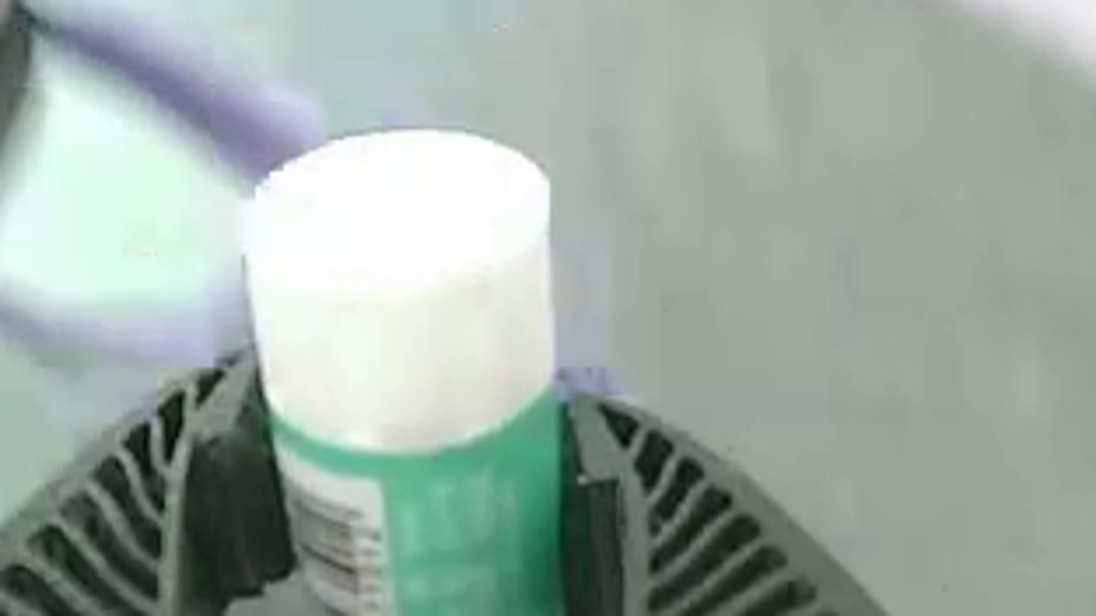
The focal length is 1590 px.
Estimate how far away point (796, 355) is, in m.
0.45
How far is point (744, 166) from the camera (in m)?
0.50
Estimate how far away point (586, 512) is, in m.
0.12
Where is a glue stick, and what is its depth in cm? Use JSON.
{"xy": [407, 530], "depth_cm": 12.0}
